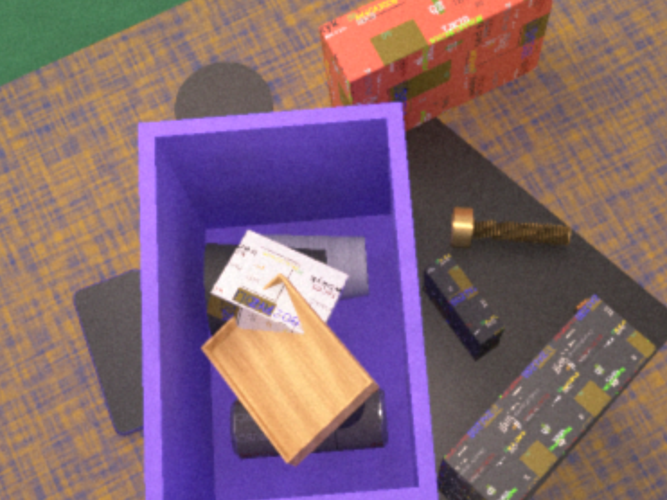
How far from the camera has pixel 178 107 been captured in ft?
3.529

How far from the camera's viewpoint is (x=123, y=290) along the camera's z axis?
40.06 inches

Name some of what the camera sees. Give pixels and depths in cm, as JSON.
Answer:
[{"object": "bolt", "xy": [502, 231], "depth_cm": 99.3}, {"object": "box", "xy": [274, 301], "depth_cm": 82.5}, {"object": "phone", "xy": [115, 344], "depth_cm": 100.2}]

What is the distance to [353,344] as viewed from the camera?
992 mm

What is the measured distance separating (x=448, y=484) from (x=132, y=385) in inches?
12.33

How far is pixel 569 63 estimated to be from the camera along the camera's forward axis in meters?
1.068

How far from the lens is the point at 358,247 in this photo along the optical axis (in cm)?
95.4

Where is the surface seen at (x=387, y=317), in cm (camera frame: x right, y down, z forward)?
(5.0, 6.2, 99.7)

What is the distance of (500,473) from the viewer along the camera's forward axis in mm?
747

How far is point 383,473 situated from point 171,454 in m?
0.237

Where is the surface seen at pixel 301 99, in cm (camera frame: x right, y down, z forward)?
(-3.1, -14.7, 107.4)

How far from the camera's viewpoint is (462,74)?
998 mm

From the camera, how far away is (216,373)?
0.992m

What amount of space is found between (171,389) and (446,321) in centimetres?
29.0
